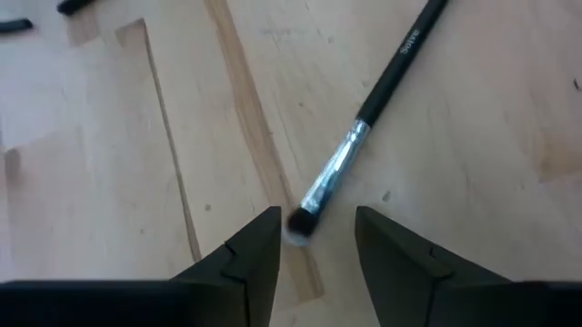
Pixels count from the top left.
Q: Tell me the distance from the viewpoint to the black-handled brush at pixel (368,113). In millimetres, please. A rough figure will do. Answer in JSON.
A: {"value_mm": 117}
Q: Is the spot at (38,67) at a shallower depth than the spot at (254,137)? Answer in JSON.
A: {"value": false}
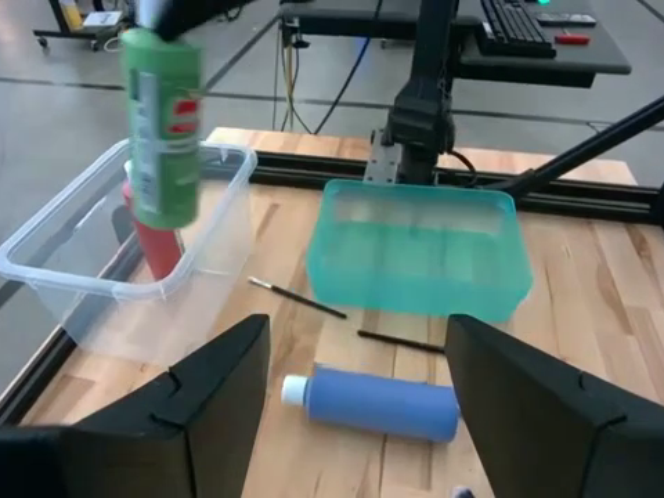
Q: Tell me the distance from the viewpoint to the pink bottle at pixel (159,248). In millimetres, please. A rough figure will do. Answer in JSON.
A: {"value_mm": 491}
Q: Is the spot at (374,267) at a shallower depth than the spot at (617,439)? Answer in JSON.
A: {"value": false}
